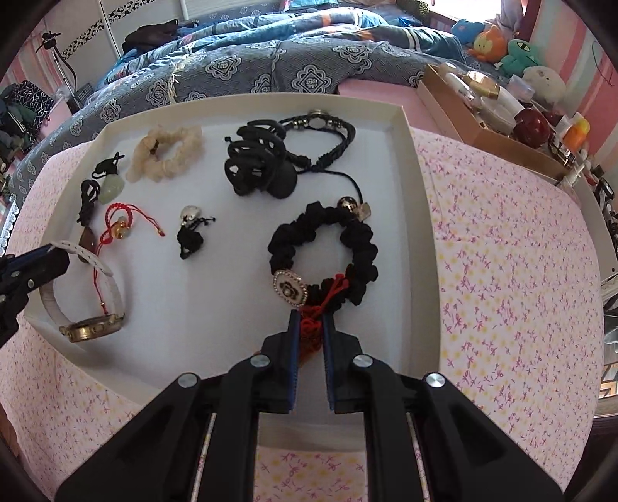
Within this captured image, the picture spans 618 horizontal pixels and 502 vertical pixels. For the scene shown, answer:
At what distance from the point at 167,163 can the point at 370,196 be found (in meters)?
0.166

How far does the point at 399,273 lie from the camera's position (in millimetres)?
141

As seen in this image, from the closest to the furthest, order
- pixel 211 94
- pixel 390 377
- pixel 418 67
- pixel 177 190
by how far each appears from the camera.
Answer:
pixel 390 377
pixel 177 190
pixel 418 67
pixel 211 94

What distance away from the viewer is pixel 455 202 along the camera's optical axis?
0.543 feet

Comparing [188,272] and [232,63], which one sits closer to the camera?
[188,272]

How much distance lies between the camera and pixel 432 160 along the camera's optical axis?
7.16 inches

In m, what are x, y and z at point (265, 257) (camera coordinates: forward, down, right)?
(0.146, 0.002, -0.027)

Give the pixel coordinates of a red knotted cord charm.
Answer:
(311, 331)

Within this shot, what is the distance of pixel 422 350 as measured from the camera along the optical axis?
0.356 feet

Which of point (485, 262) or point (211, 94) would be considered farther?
point (211, 94)

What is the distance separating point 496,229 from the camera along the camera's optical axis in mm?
157

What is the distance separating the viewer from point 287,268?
13.1 cm

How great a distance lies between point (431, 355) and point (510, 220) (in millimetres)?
161

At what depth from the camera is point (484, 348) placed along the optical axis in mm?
122

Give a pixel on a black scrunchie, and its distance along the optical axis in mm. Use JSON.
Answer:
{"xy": [320, 255], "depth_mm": 147}

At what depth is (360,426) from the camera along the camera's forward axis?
107mm

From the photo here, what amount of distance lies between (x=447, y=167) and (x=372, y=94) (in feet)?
0.984

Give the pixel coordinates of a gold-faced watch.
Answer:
(92, 326)

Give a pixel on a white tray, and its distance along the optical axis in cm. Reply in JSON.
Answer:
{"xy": [419, 216], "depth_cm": 13.5}

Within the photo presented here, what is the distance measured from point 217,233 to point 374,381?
132mm

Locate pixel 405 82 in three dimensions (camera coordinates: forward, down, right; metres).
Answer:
(0.393, -0.378, 0.211)
